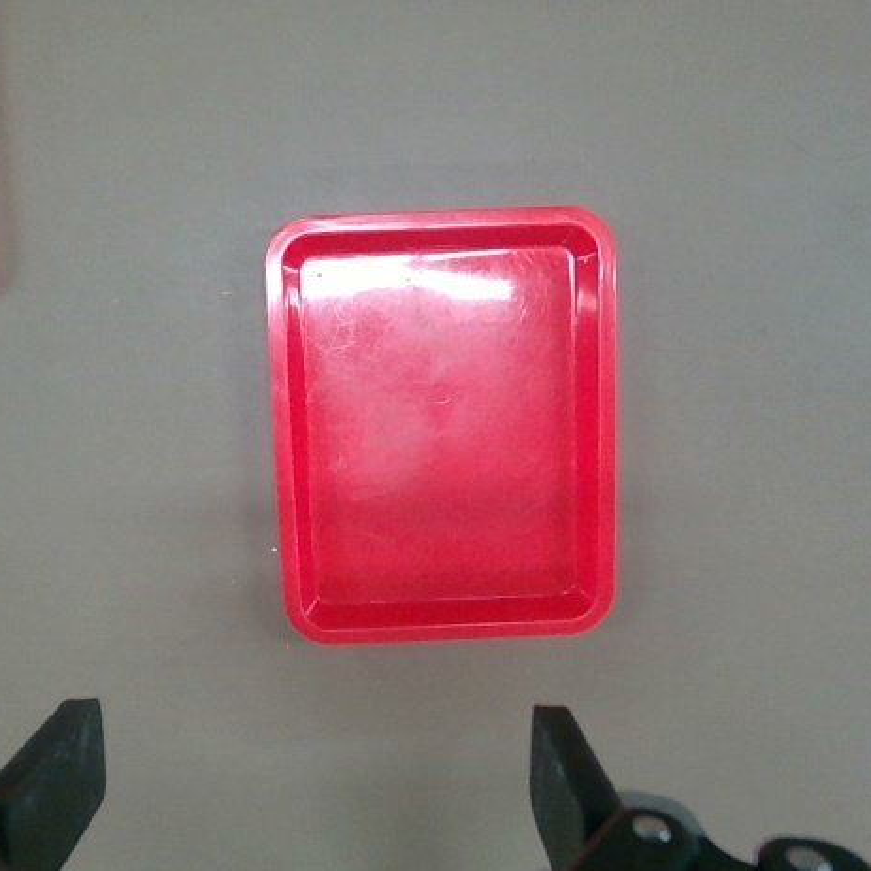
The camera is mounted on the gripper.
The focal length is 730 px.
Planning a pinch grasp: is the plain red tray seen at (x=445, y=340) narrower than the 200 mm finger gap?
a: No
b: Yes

a

